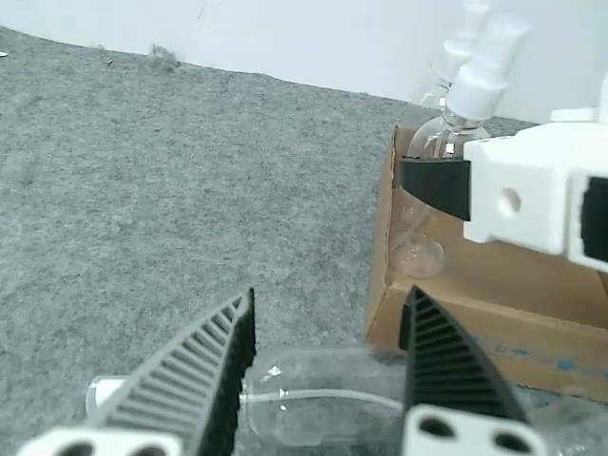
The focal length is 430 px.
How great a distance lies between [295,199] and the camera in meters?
0.32

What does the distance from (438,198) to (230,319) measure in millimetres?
113

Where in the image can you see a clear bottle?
(323, 409)

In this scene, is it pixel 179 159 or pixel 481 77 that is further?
pixel 179 159

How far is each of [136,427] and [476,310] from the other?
162mm

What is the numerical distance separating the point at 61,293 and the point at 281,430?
0.463 ft

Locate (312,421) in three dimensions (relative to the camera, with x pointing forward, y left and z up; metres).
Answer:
(0.200, -0.004, -0.089)

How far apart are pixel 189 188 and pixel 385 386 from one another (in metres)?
0.19

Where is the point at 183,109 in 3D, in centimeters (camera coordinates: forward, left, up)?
(39.4, 10.9, 11.1)

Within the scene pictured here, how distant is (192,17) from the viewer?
0.43 meters

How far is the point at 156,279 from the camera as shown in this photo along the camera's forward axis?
24.9 centimetres

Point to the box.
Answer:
(475,313)

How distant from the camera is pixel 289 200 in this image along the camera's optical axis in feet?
1.04

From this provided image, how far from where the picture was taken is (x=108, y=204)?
0.959ft

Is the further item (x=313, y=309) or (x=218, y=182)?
(x=218, y=182)

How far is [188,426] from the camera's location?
78mm

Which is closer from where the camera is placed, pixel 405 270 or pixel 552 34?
pixel 405 270

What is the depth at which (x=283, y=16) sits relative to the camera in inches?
16.36

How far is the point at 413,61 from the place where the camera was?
42.5 cm

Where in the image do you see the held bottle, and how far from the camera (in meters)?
(444, 143), 0.219 meters
